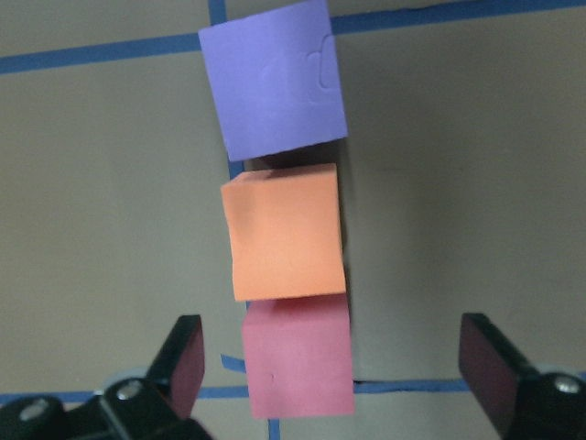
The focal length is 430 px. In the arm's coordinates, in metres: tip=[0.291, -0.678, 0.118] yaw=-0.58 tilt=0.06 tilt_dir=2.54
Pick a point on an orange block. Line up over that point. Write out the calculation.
Orange block: at (281, 211)
Where the gripper would land: (332, 273)
Offset right in the picture ≈ -0.024 m
Offset up in the picture ≈ 0.032 m
Picture right, in the arm's axes = (cos(yaw), sin(yaw)) = (cos(-0.58), sin(-0.58)) = (0.836, -0.548)
Picture up, in the arm's axes = (-sin(yaw), cos(yaw)) = (0.548, 0.836)
Move = offset right × picture right + offset up × picture up = -0.024 × (0.836, -0.548) + 0.032 × (0.548, 0.836) = (-0.003, 0.040) m
Goal = tip + move = (0.291, -0.678) + (-0.003, 0.040) = (0.288, -0.638) m
Distance to move = √((-0.003)² + 0.040²) = 0.040 m
Lined up before moving (within 0.02 m)? 0.040 ≥ 0.02, so no
